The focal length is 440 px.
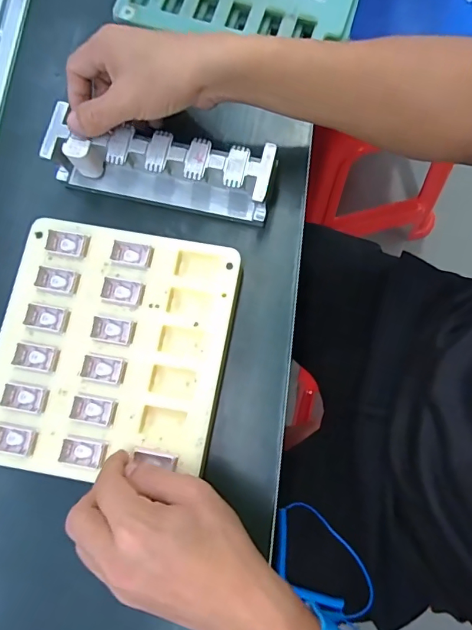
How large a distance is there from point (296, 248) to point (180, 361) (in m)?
0.139

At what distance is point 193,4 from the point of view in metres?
0.432

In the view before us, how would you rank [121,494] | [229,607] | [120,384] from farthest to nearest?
[120,384] > [121,494] > [229,607]

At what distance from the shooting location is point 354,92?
316mm

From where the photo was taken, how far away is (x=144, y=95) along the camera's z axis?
1.100ft

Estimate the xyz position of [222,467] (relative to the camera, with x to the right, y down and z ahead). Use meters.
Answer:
(-0.010, 0.120, 0.347)

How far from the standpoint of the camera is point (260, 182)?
1.155 feet

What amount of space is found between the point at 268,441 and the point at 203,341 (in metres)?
0.097

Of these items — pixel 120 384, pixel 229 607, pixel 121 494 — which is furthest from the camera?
pixel 120 384

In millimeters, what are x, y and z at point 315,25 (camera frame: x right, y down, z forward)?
(77, -274, 414)

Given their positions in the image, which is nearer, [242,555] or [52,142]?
[242,555]

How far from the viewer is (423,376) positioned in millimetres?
374

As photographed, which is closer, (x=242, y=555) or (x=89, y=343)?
(x=242, y=555)

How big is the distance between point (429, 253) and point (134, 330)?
0.989 meters

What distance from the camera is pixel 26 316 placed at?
36.7 cm

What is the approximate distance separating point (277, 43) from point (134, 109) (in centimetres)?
11.7

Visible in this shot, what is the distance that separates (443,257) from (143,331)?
999mm

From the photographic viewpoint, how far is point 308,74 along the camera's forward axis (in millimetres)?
315

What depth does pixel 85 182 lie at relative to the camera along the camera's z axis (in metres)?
0.407

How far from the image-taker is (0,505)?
36.8cm

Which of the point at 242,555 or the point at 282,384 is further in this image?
the point at 282,384

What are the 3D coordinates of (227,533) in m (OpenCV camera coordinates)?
(-0.004, 0.132, 0.266)

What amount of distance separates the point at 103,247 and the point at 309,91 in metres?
0.204
